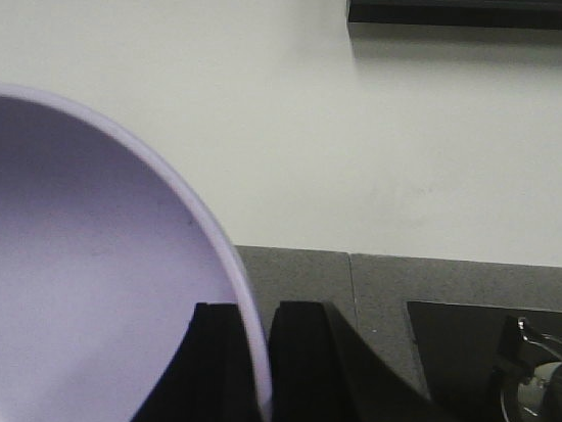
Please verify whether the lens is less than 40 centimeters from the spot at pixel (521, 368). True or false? False.
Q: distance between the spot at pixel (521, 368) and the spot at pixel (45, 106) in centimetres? 50.3 centimeters.
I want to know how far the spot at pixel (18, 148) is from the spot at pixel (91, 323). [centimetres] 6.2 centimeters.
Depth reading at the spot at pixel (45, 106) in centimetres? 11.5 centimeters.
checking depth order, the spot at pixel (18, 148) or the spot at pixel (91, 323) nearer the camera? The spot at pixel (18, 148).
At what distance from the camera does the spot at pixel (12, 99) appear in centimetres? 11.4 centimeters.
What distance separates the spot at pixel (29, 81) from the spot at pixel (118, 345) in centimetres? 56.0 centimeters.
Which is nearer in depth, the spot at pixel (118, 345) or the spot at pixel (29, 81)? The spot at pixel (118, 345).
